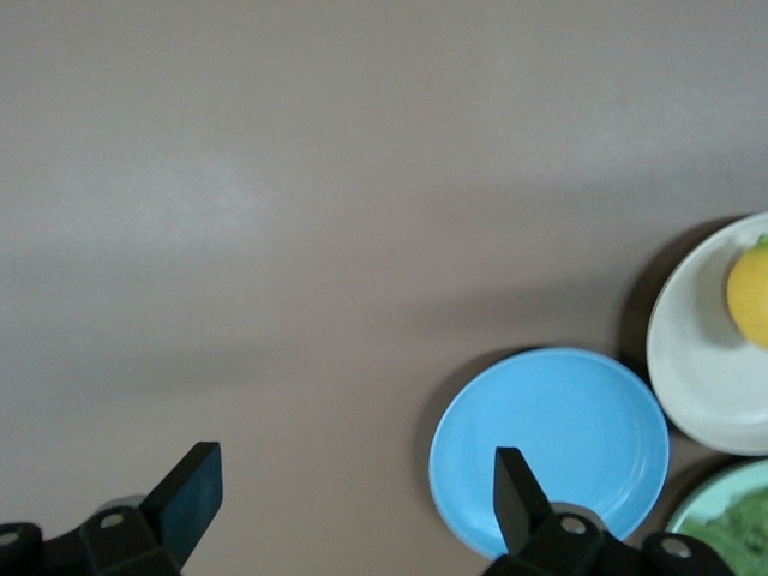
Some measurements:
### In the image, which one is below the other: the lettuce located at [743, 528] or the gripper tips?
the lettuce located at [743, 528]

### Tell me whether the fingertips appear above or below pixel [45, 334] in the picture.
below

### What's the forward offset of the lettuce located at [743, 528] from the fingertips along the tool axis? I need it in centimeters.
around 23.0 cm

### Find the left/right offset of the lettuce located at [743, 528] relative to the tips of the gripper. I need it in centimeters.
32.3 cm right

